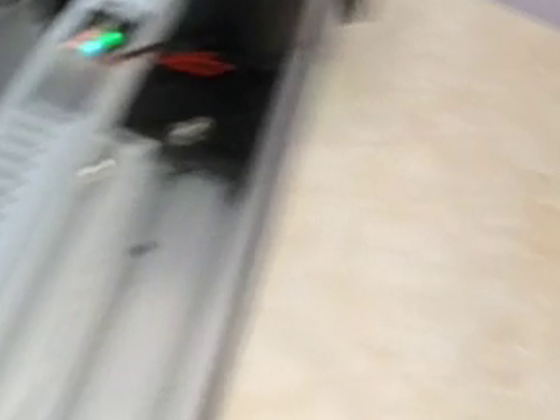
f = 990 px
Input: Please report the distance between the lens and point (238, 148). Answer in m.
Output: 0.462 m
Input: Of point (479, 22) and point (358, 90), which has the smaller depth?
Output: Point (358, 90)
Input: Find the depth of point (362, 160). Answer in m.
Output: 0.496 m
